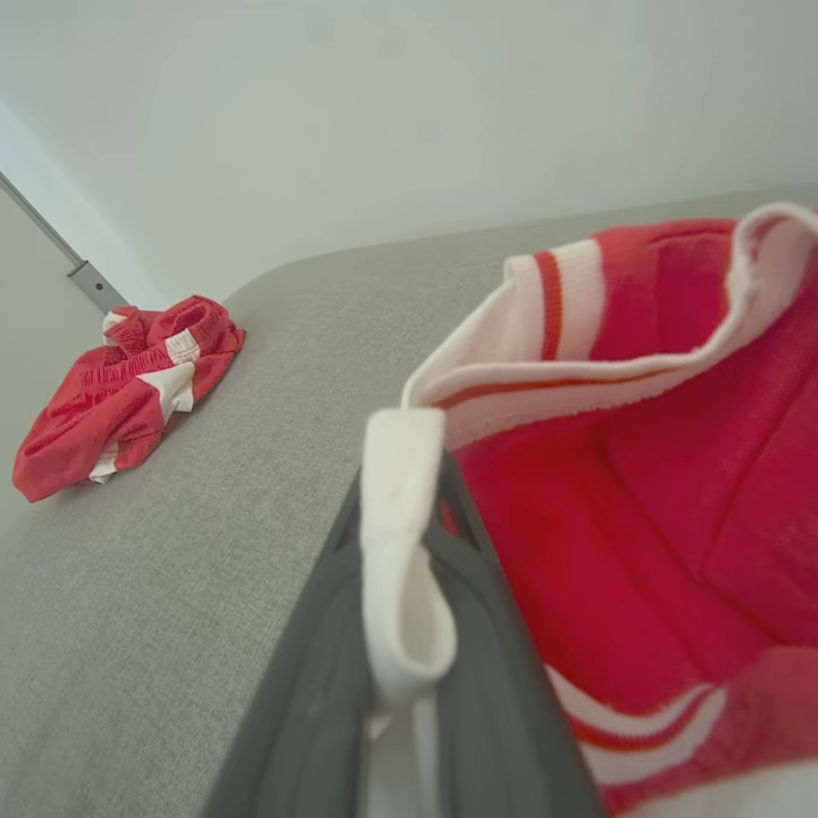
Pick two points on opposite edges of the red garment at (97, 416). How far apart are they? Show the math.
True size: about 18.8 cm
Edge pixels: (24, 495), (208, 300)
Apparent size = sqrt((208 - 24)^2 + (495 - 300)^2) = 268 px
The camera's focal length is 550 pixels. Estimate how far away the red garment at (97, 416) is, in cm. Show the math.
Distance = focal length * true size / apparent size = 550 * 18.8 / 268 = 38.6 cm
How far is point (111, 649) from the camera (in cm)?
26.3
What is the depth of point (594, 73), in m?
0.411
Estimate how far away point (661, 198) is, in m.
0.452
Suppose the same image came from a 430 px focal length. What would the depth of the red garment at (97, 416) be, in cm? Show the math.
Distance = focal length * true size / apparent size = 430 * 18.8 / 268 = 30.2 cm
